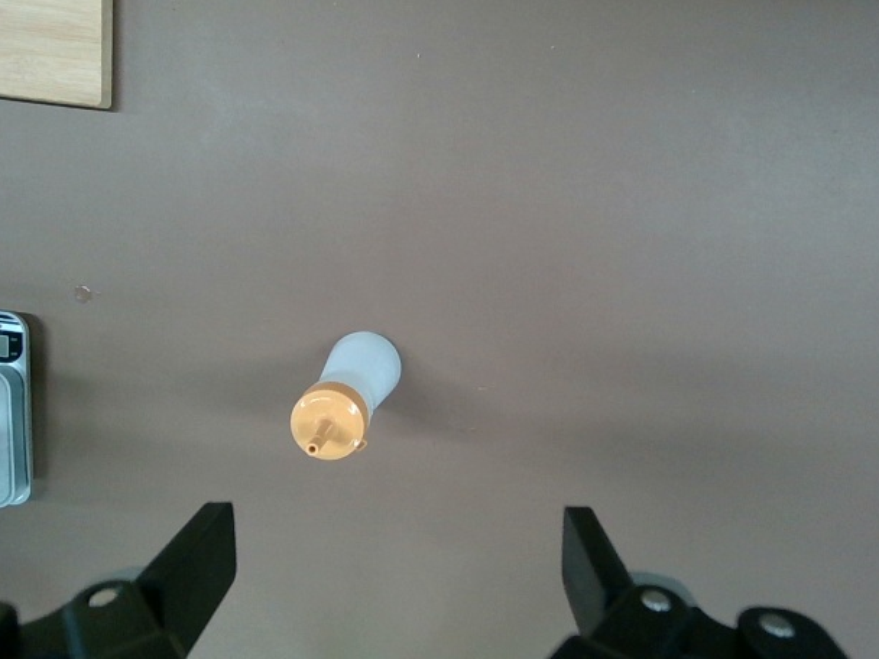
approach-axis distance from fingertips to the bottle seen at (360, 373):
11 in.
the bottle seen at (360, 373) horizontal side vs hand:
Left.
